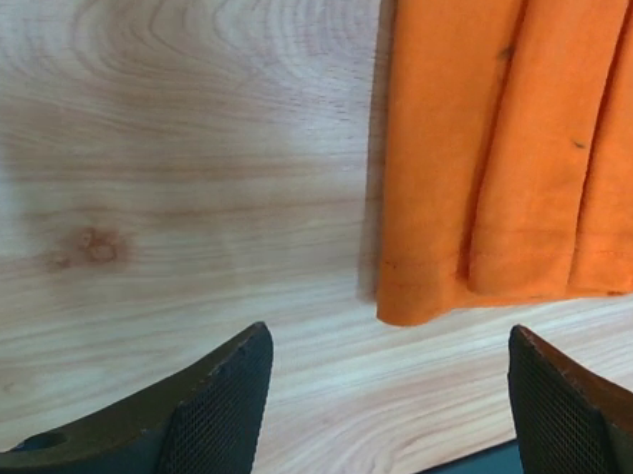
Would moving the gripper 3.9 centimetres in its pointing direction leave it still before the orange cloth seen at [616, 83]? Yes.
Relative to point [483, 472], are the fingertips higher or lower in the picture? Higher.
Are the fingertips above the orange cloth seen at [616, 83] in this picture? No.
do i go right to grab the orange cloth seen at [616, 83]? Yes.
